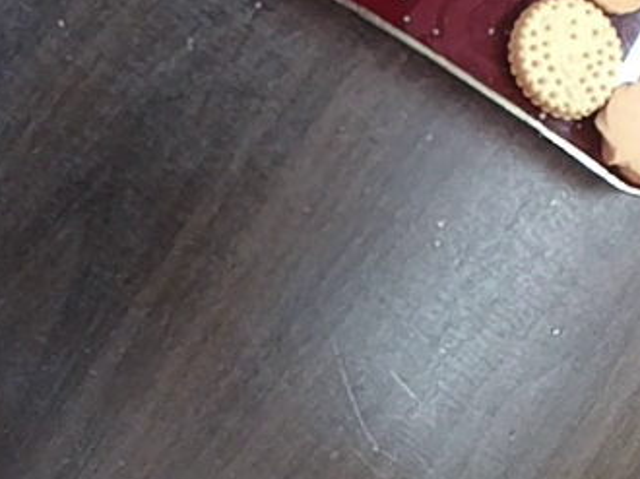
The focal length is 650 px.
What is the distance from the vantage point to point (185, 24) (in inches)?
8.87

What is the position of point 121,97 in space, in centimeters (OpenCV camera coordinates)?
(-7.2, -5.1, 22.5)

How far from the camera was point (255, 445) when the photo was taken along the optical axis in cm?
24.1

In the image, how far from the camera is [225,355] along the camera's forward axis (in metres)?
0.237

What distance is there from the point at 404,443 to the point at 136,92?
0.169 meters

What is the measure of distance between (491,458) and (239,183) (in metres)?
0.152

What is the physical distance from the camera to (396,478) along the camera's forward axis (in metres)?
0.250

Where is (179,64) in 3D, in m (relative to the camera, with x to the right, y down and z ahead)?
(-0.051, -0.063, 0.226)

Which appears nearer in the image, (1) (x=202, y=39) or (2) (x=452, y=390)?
(1) (x=202, y=39)

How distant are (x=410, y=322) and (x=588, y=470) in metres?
0.113

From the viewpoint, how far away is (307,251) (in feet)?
0.781

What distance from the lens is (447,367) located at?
0.816 ft

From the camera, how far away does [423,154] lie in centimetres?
24.1

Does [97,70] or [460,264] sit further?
[460,264]

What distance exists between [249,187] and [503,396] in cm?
13.1

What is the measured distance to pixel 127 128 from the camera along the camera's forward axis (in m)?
0.226

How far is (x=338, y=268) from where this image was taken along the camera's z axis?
9.45 inches

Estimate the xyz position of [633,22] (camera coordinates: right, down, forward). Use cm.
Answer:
(13.3, -9.1, 24.4)

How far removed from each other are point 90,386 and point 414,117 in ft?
0.520

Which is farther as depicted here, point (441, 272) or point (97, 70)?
point (441, 272)

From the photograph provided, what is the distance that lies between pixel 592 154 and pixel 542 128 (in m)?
0.035
